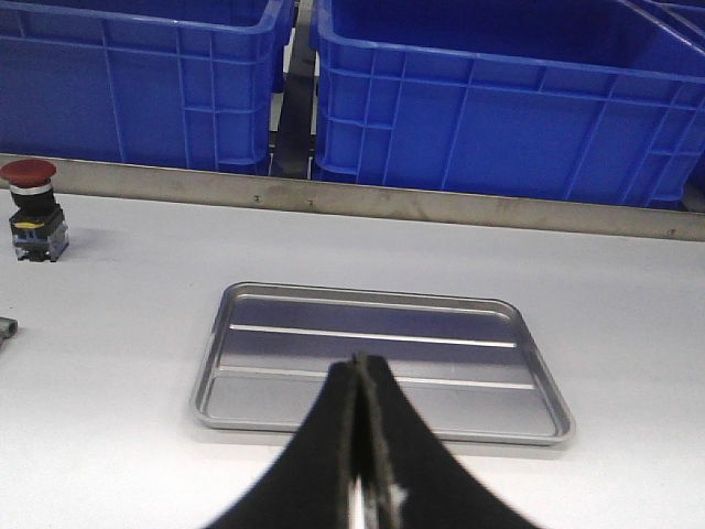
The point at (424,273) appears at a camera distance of 50.0 cm.
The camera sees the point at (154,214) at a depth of 54.5 cm.
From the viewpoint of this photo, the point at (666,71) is 62.6 cm away.
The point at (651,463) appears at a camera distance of 33.4 cm.
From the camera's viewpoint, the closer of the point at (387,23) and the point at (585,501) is the point at (585,501).
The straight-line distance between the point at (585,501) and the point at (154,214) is 44.1 cm.
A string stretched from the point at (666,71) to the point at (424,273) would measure 39.2 cm.
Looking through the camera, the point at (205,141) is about 55.0 cm away.
